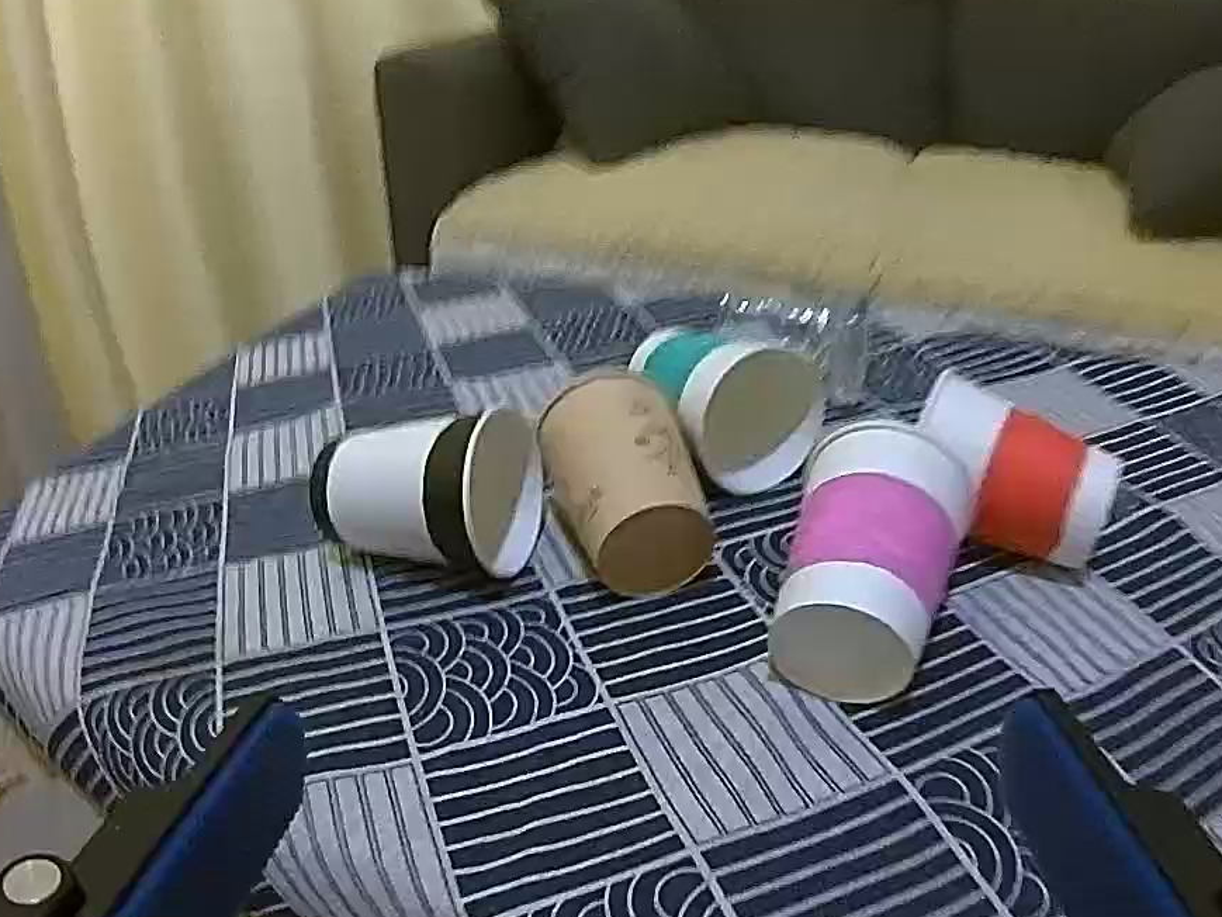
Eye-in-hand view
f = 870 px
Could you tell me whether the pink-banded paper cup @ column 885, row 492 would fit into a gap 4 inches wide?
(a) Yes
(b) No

a

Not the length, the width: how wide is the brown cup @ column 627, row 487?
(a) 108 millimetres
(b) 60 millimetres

b

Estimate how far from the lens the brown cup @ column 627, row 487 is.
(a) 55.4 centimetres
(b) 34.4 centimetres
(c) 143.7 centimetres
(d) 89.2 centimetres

b

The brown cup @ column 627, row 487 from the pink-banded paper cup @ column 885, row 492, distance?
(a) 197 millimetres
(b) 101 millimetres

b

